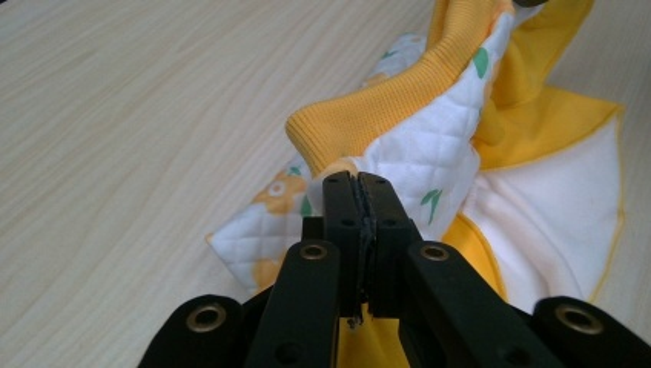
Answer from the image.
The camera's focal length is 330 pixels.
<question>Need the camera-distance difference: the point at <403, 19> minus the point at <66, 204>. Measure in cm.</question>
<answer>About 7.5 cm.</answer>
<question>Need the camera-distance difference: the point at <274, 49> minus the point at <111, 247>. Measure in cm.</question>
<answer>About 7.1 cm.</answer>
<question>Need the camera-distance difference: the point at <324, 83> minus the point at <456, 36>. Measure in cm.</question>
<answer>About 12.6 cm.</answer>
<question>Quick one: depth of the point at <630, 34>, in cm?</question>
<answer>About 26.0 cm.</answer>
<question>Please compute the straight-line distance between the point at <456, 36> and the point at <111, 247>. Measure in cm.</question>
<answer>About 19.8 cm.</answer>
